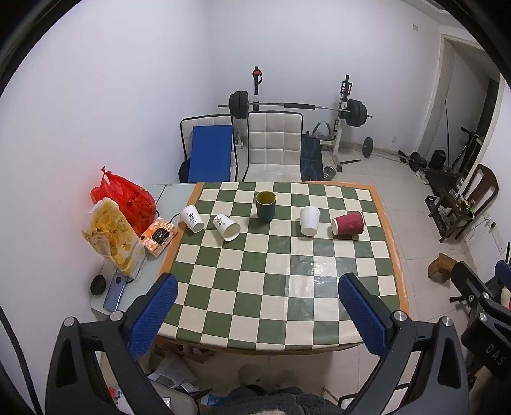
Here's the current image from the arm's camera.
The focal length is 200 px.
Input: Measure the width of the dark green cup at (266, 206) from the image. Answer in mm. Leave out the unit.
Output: 69
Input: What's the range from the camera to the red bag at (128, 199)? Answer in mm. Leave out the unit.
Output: 647
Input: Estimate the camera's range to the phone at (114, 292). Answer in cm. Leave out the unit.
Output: 55
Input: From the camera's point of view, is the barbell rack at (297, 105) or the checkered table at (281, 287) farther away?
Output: barbell rack
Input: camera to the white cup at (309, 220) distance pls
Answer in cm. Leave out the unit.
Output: 67
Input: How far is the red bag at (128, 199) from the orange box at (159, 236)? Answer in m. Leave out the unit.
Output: 0.20
